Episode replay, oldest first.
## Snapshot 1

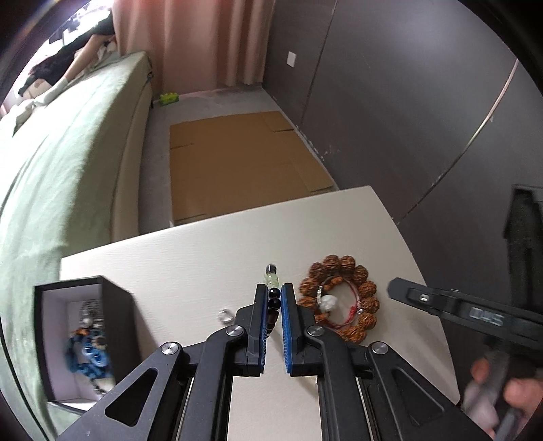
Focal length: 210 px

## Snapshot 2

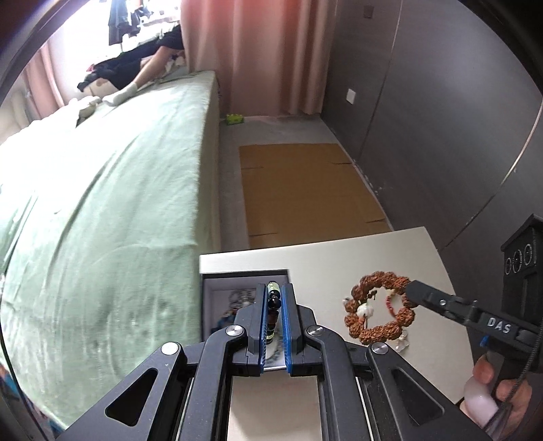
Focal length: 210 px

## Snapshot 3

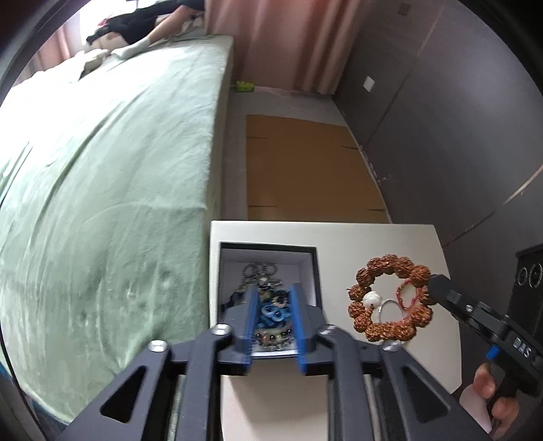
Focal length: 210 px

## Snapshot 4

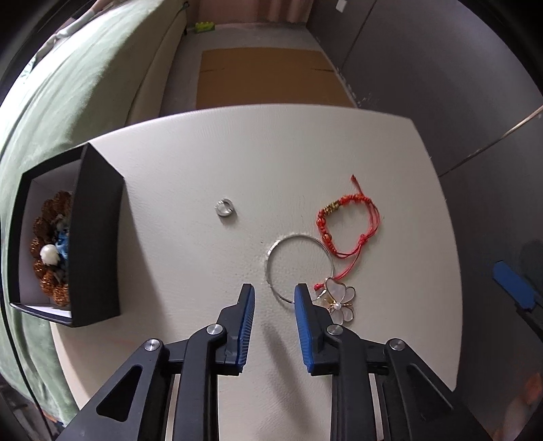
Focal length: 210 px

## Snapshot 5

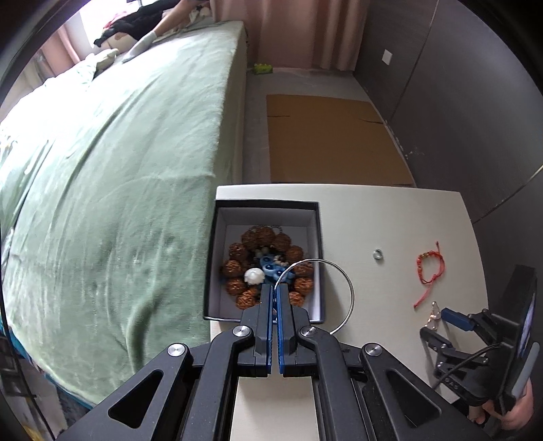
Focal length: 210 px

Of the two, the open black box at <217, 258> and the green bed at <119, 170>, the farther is the green bed.
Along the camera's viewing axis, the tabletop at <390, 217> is 0.261 metres out.
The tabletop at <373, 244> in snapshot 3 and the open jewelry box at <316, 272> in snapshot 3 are 0.151 metres apart.
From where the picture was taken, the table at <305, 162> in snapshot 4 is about 0.165 metres away.
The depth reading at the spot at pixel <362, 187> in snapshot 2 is 1.056 metres.
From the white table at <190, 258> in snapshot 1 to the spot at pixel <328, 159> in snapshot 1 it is 0.856 metres.
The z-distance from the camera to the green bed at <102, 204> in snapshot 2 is 0.361 metres.
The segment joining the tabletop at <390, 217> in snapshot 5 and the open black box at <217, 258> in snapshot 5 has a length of 0.233 metres.
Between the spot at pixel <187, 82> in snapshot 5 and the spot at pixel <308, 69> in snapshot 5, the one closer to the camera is the spot at pixel <187, 82> in snapshot 5.
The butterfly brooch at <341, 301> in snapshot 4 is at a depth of 0.146 metres.
